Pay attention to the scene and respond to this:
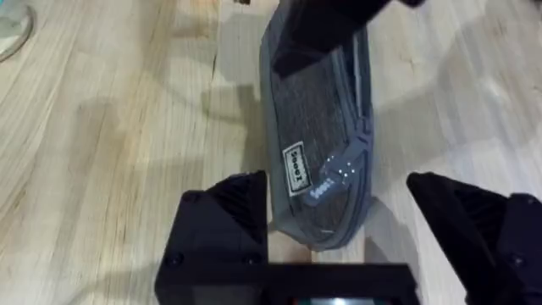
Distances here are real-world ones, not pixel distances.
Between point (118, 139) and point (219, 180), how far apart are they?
9.6 cm

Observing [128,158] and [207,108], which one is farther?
[207,108]

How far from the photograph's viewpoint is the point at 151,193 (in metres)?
0.252

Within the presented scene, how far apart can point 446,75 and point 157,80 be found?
30.0 centimetres

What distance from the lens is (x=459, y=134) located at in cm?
30.3

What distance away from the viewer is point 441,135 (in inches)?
11.84

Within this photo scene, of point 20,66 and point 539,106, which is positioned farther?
point 539,106

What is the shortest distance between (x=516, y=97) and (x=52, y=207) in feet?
1.489

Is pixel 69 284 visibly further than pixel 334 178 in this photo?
Yes

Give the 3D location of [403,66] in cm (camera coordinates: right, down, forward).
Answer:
(14.5, -9.6, 33.1)

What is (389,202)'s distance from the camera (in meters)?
0.268

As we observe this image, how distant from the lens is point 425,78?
328 mm

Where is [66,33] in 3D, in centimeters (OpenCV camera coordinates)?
(-20.0, -12.1, 30.6)

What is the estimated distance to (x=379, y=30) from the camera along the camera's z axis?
34.8 cm

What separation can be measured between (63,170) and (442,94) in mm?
363

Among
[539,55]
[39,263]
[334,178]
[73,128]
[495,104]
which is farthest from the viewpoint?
[539,55]

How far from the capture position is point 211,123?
0.282 m

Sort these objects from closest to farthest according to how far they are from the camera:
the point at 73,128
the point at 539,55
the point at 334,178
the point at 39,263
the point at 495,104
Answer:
the point at 334,178
the point at 39,263
the point at 73,128
the point at 495,104
the point at 539,55

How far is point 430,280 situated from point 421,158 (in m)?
0.108

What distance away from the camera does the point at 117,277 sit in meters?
0.225

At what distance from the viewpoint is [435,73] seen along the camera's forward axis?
1.088 ft

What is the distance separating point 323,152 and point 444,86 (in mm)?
208

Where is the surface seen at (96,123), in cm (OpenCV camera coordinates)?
(-15.1, -2.8, 27.1)
